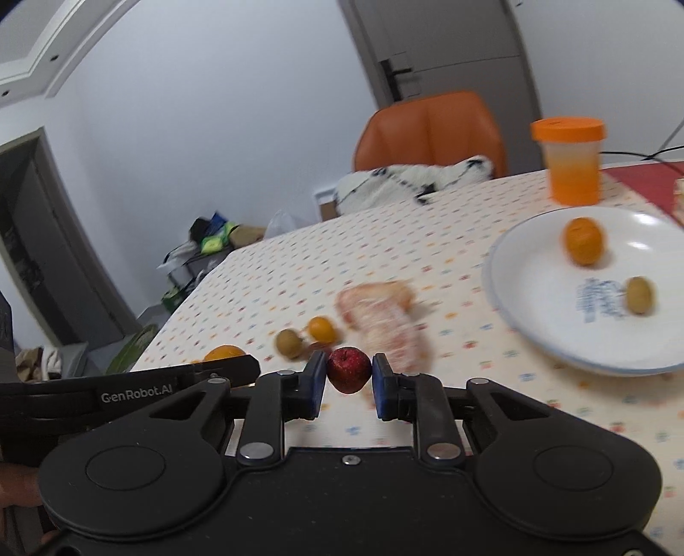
1. Determine whether the point at column 392, row 19 is located at a distance greater than 2 metres from the camera. Yes or no?
no
2. how far the point at column 392, row 19 from the point at column 196, row 327
Measure in m.
1.65 metres
3. How far is the point at column 177, row 303 from me, looking through this camera in m?
2.04 metres
4. what is distance of the point at column 520, row 101 to the camera
Measure in m.
1.32 metres
5. The point at column 352, row 73 vs the point at column 196, row 327, which is nearer the lens?
the point at column 196, row 327
